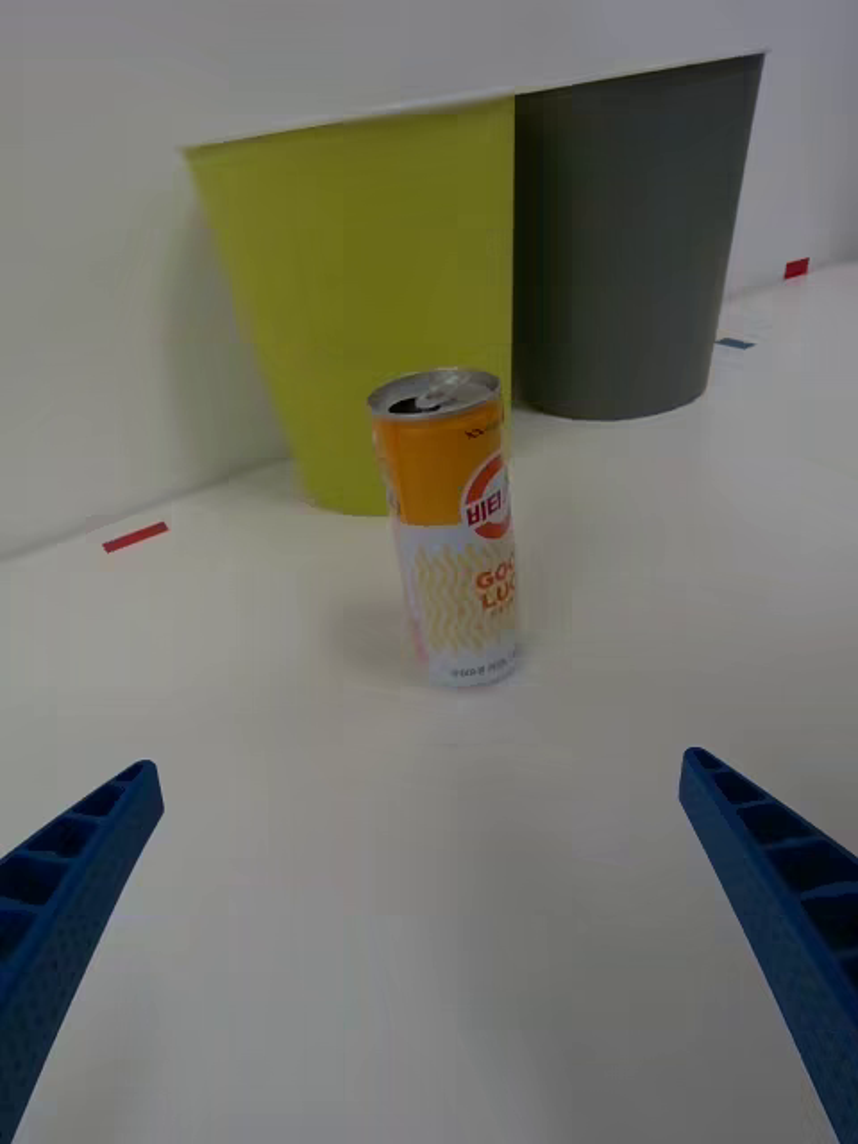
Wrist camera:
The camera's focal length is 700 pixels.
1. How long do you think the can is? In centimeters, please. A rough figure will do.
14 centimeters
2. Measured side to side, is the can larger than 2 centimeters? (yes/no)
Yes
